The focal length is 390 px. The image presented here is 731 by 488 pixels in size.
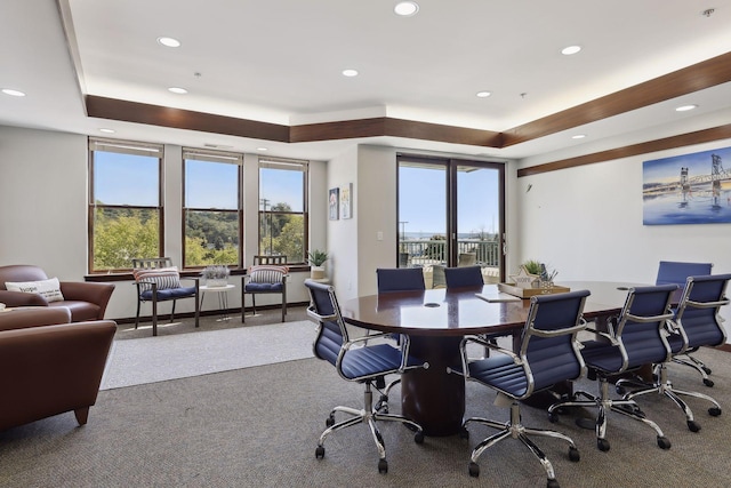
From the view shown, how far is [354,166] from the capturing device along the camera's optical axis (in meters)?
5.55

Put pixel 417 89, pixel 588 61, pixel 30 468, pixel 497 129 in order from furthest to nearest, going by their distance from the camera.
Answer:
pixel 497 129
pixel 417 89
pixel 588 61
pixel 30 468

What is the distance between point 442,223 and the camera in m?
6.22

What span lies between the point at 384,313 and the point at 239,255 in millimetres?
4442

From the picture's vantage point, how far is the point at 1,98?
3793mm

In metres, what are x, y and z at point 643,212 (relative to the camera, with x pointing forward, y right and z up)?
(4.78, 3.42, 0.39)

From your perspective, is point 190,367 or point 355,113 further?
point 355,113

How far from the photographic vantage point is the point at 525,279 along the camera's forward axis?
3.00m

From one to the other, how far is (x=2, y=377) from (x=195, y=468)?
3.78 ft

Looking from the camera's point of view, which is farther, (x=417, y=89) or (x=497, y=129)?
(x=497, y=129)

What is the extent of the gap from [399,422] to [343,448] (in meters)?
0.43

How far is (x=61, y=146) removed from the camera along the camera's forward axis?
196 inches

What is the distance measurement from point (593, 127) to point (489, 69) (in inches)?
68.6

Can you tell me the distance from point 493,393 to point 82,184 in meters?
5.51

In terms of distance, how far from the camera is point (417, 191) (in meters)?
6.07

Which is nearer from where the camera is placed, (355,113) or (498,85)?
(498,85)

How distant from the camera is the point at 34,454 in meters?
2.16

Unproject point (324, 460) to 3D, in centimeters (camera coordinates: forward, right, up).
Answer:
(211, -22, -117)

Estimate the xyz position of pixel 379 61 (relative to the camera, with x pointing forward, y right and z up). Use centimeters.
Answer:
(362, 13, 170)

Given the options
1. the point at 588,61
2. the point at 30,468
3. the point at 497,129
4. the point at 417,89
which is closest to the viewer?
the point at 30,468

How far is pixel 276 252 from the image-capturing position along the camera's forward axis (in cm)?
650

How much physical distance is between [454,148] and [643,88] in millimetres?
2365

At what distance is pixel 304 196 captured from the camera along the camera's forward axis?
673cm
